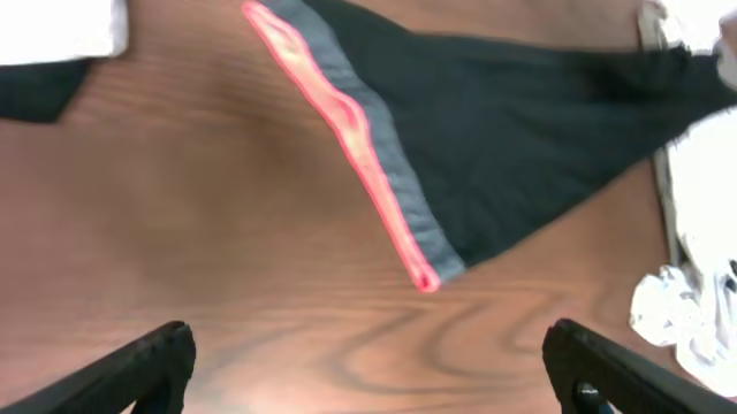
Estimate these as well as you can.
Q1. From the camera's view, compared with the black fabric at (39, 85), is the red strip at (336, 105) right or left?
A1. right

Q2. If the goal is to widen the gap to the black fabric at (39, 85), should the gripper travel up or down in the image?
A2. down

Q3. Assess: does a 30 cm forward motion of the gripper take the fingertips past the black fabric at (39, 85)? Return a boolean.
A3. true

